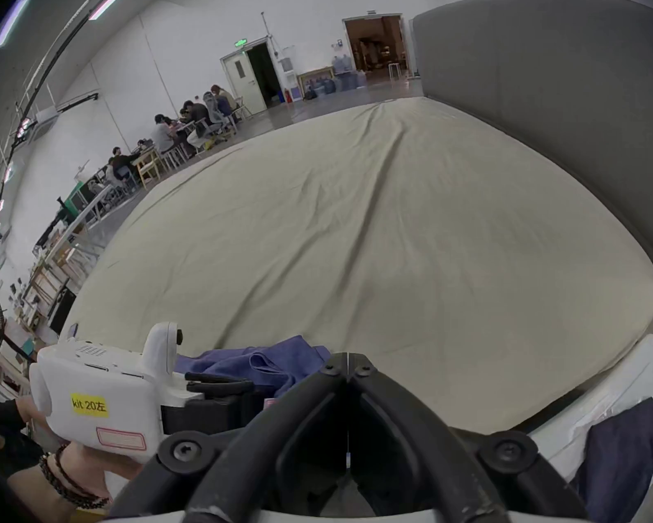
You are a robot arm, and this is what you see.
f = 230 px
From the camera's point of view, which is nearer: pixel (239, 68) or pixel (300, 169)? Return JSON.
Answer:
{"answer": "pixel (300, 169)"}
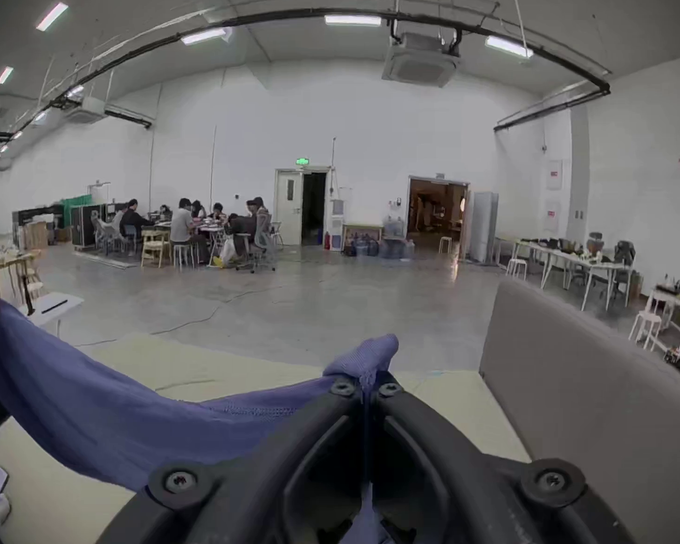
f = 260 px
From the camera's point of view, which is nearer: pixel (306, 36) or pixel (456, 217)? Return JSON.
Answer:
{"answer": "pixel (306, 36)"}
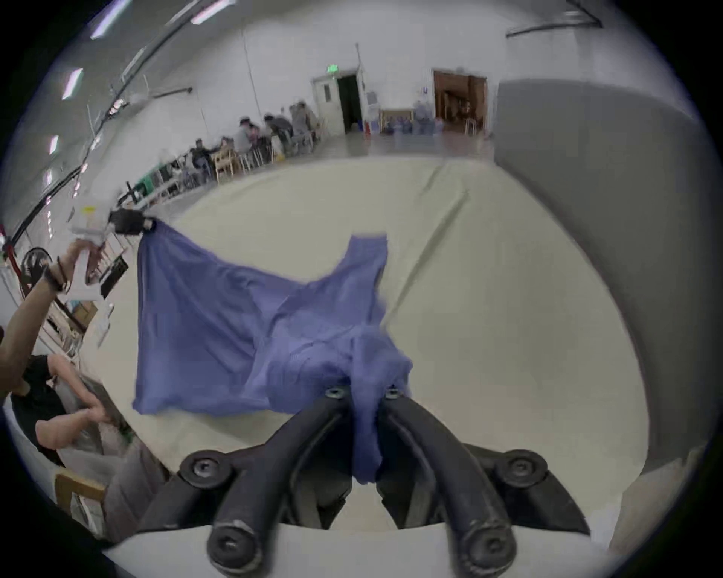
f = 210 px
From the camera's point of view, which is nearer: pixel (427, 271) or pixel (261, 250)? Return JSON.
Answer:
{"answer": "pixel (427, 271)"}
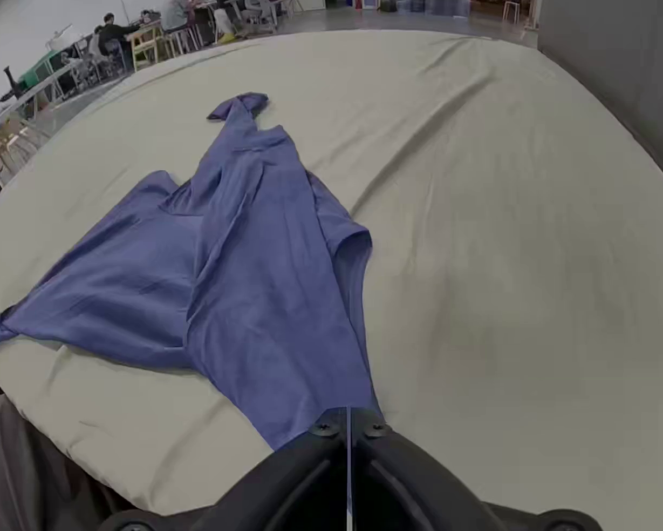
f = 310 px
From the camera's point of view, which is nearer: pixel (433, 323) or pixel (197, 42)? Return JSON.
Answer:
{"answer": "pixel (433, 323)"}
